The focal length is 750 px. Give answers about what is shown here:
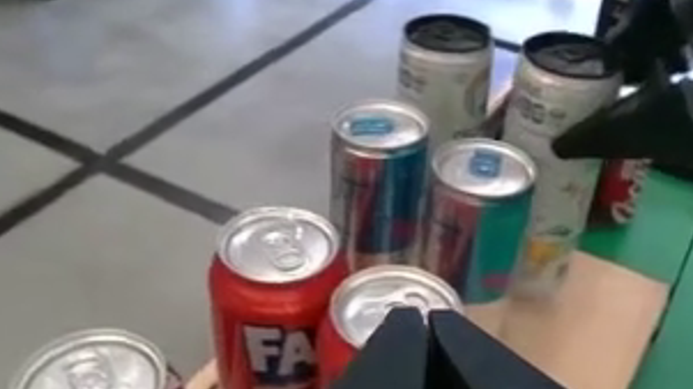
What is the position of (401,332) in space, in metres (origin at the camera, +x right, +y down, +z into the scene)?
(0.007, 0.018, 0.095)

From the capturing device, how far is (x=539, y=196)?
44.0 centimetres

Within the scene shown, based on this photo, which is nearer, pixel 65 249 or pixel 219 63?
pixel 65 249

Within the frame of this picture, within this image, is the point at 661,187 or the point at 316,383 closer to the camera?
the point at 316,383

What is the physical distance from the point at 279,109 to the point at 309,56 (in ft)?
1.240

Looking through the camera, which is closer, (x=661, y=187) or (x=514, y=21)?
(x=661, y=187)

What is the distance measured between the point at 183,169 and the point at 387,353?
1.967 meters

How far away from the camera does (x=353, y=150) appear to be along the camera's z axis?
394 millimetres

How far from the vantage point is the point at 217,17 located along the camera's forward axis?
9.372ft

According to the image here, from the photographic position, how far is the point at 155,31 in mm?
2741

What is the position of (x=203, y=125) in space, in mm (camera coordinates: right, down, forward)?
(-420, -202, 2202)

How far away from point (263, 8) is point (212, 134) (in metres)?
0.982

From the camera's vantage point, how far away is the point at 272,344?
323mm

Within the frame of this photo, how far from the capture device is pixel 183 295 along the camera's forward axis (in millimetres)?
1604

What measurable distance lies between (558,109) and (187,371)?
1159 millimetres

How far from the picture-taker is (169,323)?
1538 mm

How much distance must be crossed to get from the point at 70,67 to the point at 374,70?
1.008 metres

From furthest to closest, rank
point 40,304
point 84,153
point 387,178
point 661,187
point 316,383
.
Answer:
1. point 84,153
2. point 40,304
3. point 661,187
4. point 387,178
5. point 316,383

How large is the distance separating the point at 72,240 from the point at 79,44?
3.682 ft

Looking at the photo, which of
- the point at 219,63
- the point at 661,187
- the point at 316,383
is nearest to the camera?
the point at 316,383

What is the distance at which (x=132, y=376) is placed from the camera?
26.6 cm

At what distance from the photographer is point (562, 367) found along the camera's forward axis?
0.443 m

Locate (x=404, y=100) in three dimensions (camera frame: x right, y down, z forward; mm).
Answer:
(35, -58, 463)
